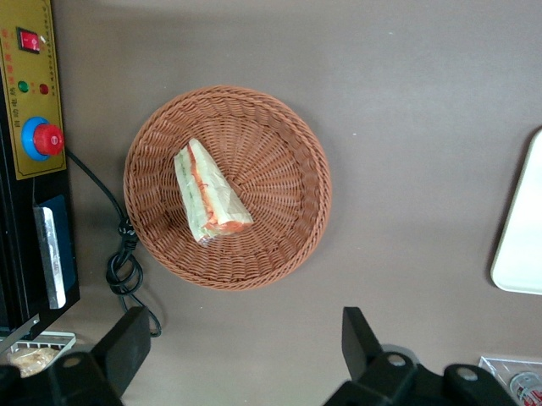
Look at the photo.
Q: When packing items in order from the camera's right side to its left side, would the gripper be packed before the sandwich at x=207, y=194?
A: yes
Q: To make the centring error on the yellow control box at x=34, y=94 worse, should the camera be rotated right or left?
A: right
